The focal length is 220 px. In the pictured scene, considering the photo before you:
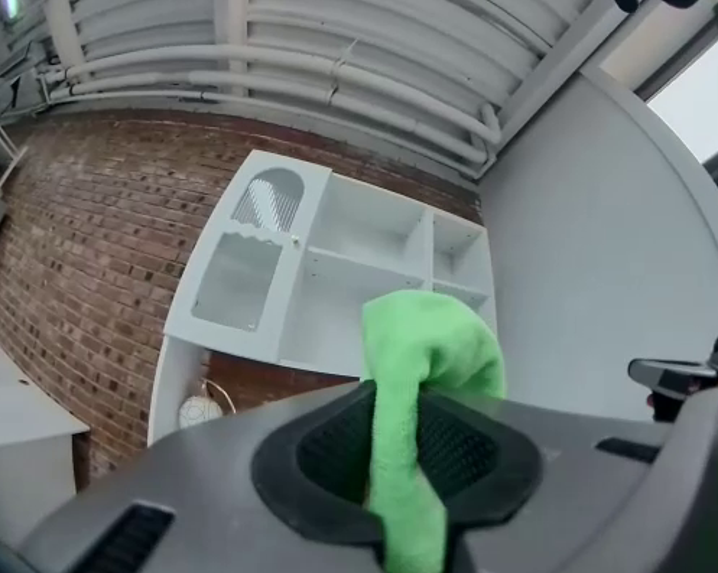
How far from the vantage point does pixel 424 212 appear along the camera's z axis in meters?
0.820

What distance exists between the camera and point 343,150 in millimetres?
1240

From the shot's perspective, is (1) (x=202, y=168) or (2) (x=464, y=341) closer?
(2) (x=464, y=341)

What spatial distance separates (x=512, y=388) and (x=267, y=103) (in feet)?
6.850

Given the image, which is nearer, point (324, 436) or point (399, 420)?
point (324, 436)

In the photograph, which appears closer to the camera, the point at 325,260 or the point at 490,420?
the point at 490,420

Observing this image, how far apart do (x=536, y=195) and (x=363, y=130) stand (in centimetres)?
109.2

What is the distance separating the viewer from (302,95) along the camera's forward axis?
0.969m

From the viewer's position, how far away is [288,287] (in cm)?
57.3

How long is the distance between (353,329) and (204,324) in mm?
496

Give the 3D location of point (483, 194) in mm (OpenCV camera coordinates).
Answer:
(920, -699, 1386)

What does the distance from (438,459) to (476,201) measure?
5.595 feet

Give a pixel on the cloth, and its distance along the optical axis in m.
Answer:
(409, 429), 0.096 m

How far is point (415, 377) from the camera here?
10.0 centimetres

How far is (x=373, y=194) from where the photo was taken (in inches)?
31.44

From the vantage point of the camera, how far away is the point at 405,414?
97 millimetres

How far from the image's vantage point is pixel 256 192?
654 millimetres

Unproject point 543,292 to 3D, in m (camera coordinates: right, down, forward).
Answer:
(0.862, 0.039, 0.809)
